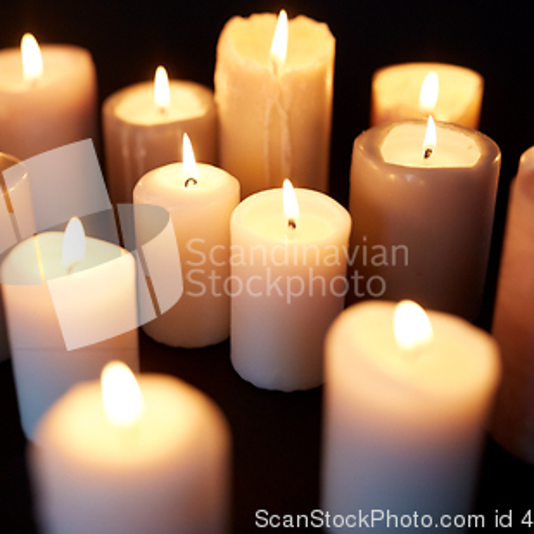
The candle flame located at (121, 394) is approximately 0.6 inches in width.
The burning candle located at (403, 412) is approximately 2.4 inches in width.
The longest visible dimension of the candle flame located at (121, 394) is 0.9 inches.
